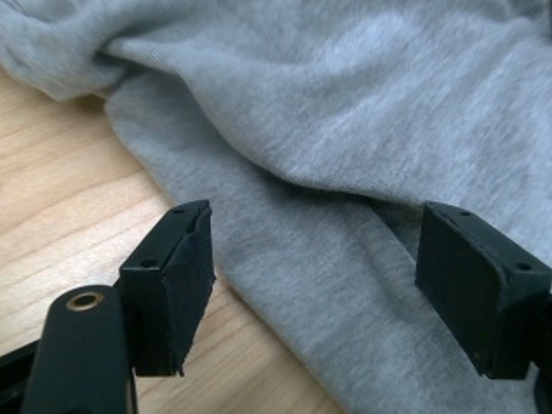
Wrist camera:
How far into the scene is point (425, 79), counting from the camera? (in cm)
Maybe 11.7 centimeters.
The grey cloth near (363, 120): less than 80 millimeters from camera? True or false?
false
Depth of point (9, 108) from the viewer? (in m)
0.140 meters, roughly.
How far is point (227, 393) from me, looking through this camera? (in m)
That's 0.104 meters.
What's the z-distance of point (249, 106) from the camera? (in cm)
Roughly 10.3 centimeters from the viewpoint.
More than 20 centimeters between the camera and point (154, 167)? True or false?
false
